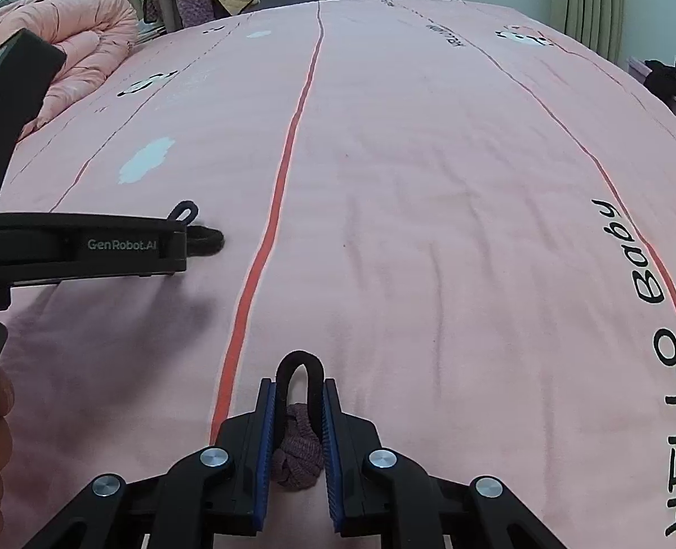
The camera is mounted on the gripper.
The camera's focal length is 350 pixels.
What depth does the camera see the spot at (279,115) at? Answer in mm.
Approx. 291 mm
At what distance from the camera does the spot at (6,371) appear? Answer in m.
Approx. 0.136 m
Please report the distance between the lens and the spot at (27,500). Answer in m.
Approx. 0.087 m
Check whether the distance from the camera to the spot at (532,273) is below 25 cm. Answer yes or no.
Yes
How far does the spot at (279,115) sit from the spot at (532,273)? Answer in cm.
Approx. 24.7 cm
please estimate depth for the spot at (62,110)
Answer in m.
Approx. 0.613 m
